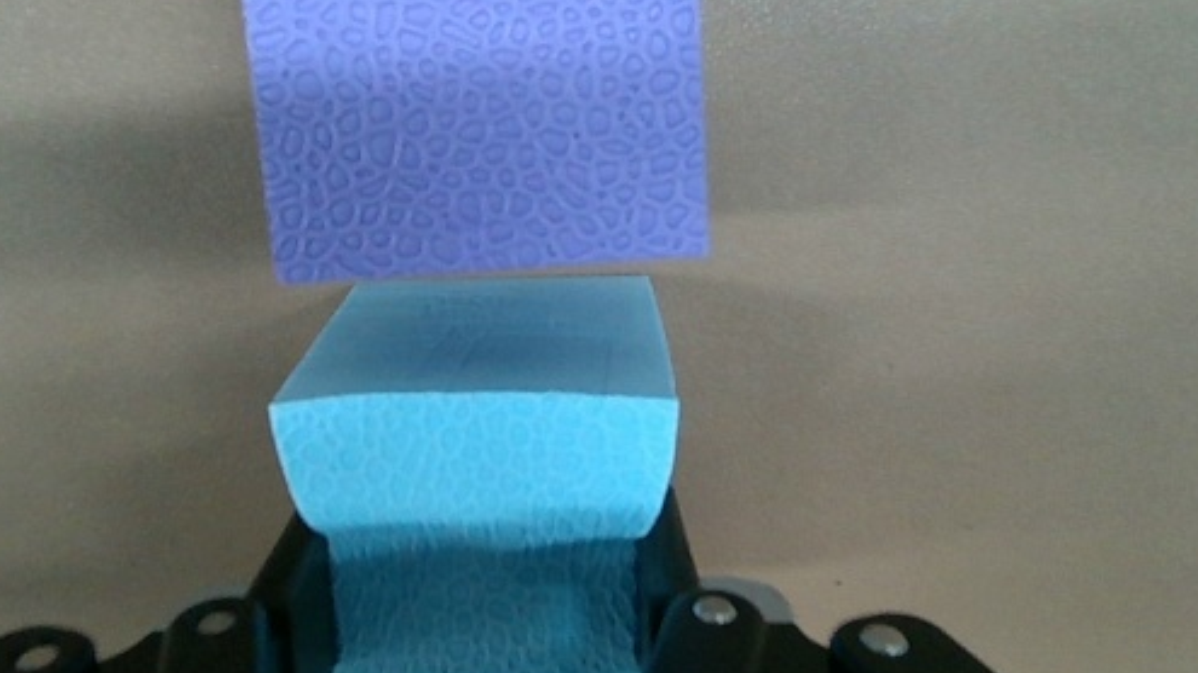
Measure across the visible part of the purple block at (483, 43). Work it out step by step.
Actual size ≈ 5.8 cm
Edges: (249, 59), (698, 30)
Size in the image = √((698 - 249)² + (59 - 30)²) = 450 px
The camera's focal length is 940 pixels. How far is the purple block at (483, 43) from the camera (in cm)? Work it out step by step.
Depth = focal length · actual size / size in the image = 940 · 5.8 / 450 = 12.1 cm
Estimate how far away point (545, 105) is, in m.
0.12
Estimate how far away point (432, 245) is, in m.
0.13
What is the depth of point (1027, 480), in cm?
19.8
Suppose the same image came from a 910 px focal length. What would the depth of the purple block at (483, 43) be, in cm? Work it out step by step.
Depth = focal length · actual size / size in the image = 910 · 5.8 / 450 = 11.7 cm
